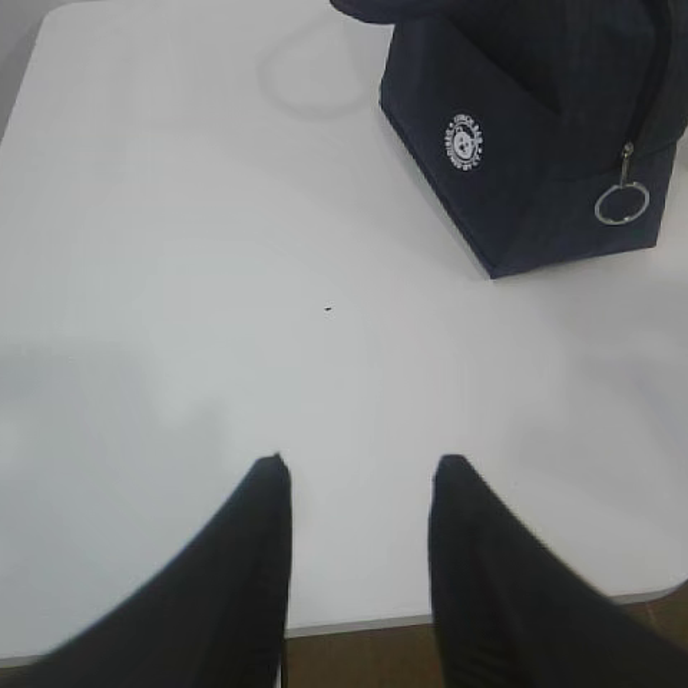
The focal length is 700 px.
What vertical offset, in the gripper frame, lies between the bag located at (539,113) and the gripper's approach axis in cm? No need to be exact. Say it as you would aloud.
Up four centimetres.
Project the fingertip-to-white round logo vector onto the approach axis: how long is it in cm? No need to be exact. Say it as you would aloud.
Thirty-six centimetres.
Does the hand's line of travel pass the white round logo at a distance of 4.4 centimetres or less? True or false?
False.
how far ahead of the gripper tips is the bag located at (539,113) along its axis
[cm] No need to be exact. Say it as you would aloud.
Twenty-nine centimetres.
